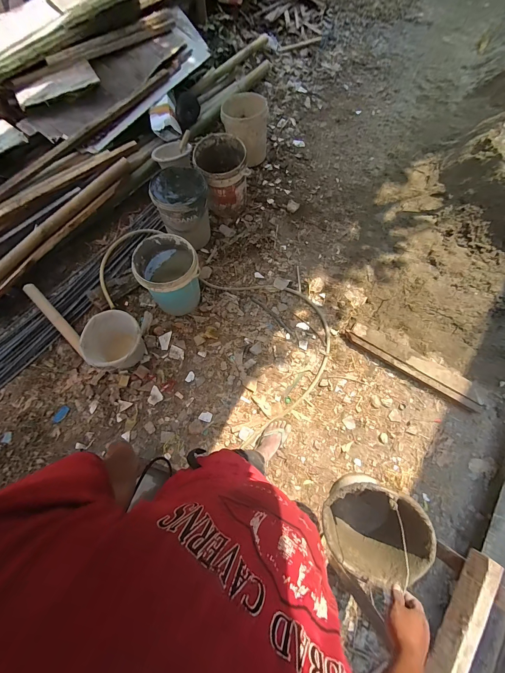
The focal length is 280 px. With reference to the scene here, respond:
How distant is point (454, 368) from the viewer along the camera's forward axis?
1558mm

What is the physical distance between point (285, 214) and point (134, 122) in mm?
1186

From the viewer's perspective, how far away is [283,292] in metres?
1.738

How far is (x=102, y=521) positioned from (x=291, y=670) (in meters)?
0.181

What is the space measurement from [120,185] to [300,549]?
6.968ft

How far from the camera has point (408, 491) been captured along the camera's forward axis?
132.4 centimetres

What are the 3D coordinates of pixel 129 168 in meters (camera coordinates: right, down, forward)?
(-0.792, -1.082, 1.791)

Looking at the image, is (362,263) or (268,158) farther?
(268,158)

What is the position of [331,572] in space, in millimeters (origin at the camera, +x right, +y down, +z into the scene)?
(338, 1015, 1195)

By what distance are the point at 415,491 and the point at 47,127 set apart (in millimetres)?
2889

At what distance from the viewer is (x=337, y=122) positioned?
2305 millimetres

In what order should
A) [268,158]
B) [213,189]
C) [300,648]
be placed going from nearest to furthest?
[300,648], [213,189], [268,158]

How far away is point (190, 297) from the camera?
1.642 metres

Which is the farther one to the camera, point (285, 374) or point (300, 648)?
point (285, 374)

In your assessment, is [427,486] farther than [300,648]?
Yes

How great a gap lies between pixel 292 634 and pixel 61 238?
205.5 centimetres

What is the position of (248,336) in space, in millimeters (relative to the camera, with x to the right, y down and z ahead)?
(-26, 1, 1627)

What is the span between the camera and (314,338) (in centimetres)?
164.2

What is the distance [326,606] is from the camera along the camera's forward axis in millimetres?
311

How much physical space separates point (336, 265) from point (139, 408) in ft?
4.844

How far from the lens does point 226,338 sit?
163.7cm

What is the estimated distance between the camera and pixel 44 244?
1630 mm

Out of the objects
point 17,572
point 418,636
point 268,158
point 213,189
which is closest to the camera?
point 17,572
